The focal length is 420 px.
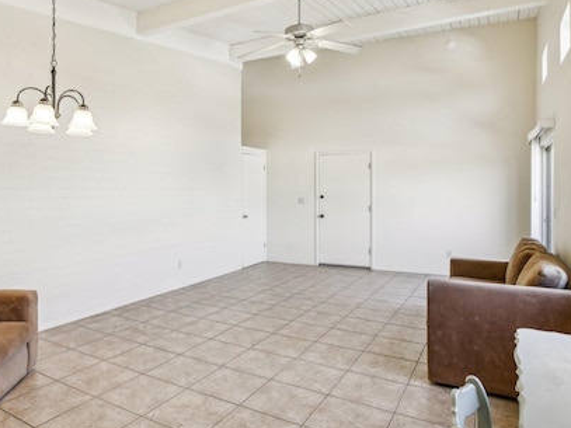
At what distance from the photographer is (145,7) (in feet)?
15.4

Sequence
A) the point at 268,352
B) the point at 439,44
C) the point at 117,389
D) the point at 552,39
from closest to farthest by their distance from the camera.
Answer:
1. the point at 117,389
2. the point at 268,352
3. the point at 552,39
4. the point at 439,44

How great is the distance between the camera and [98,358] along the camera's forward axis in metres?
3.42

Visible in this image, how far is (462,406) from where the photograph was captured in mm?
1328

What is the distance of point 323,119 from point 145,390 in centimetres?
549

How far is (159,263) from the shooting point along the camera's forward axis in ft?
17.7

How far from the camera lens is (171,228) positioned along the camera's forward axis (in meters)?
5.53

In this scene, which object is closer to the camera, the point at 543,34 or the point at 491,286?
the point at 491,286

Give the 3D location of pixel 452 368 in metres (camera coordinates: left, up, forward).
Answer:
(-1.14, -1.06, 3.16)

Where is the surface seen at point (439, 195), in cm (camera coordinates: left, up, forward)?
(-229, 29, 670)

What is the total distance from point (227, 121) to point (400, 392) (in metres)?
4.67

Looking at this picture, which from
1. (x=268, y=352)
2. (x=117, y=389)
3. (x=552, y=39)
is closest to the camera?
(x=117, y=389)

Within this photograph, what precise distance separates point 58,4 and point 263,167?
435cm

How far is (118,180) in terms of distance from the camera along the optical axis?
4.72m

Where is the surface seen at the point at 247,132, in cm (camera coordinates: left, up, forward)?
(75, 155, 792)

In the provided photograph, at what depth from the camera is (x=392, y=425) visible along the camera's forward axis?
266 cm

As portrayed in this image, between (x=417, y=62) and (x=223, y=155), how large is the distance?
3.28m

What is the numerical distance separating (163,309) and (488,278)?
11.8 ft

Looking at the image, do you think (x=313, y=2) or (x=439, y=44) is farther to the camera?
(x=439, y=44)

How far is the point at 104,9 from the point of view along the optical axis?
4.46 meters

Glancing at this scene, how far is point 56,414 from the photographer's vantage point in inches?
102

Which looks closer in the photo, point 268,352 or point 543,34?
point 268,352

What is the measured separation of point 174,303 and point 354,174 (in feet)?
12.2
